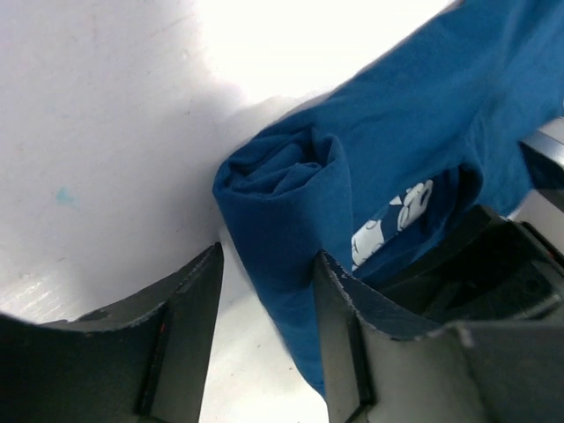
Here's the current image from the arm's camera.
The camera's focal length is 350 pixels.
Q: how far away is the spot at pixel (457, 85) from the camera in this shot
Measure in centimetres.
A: 18.0 cm
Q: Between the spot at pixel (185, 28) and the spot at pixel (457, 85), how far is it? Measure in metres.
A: 0.144 m
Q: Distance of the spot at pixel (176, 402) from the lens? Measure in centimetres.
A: 8.5 cm
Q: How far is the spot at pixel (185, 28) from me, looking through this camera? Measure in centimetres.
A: 10.4 cm
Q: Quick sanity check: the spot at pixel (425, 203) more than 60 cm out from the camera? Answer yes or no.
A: no
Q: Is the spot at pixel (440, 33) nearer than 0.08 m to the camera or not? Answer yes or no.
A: no
